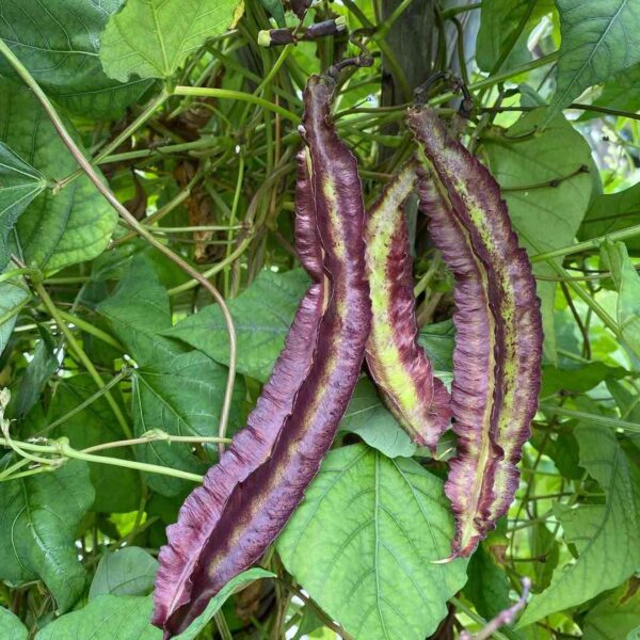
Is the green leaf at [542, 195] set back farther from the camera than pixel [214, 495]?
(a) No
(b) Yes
b

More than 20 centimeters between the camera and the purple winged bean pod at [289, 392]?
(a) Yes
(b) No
a

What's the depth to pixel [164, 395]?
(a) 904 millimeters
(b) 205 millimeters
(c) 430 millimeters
c

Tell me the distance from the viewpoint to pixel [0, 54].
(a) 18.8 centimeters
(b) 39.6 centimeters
b

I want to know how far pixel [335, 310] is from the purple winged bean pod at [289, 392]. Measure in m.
0.029 meters.

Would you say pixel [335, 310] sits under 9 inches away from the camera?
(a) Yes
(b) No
b

